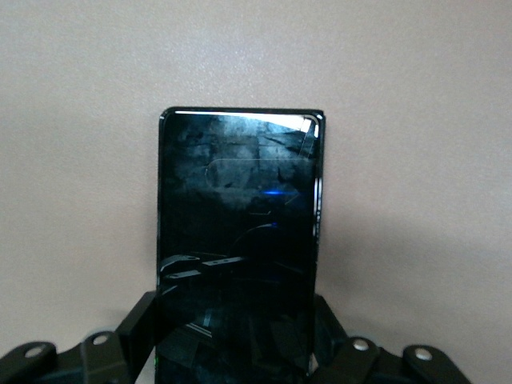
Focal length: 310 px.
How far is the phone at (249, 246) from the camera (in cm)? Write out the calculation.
Actual size: about 7.0 cm
Endpoints: (158, 245), (317, 248)
Size in pixels = sqrt((317 - 158)^2 + (248 - 245)^2) = 159 px
Depth = focal length * actual size / size in pixels = 310 * 7.0 / 159 = 13.6 cm
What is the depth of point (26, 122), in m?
0.148
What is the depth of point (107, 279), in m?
0.153
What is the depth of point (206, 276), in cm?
13.7
